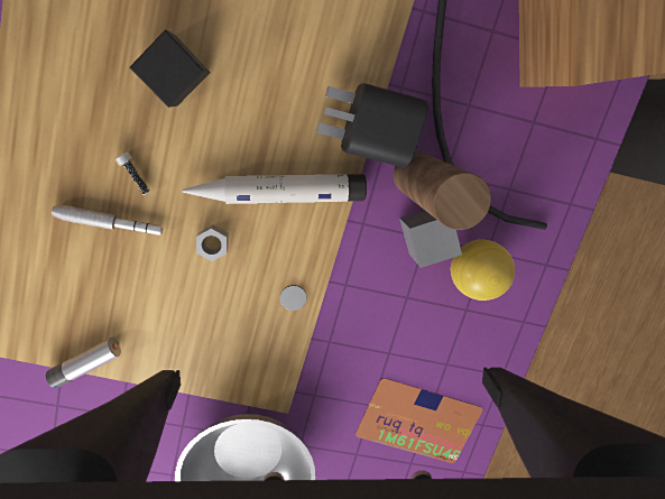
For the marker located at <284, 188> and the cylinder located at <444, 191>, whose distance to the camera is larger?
marker

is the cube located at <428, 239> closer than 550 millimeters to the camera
yep

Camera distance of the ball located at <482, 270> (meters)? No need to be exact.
0.31

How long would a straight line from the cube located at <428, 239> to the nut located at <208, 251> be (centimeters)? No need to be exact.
14

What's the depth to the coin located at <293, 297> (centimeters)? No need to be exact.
34

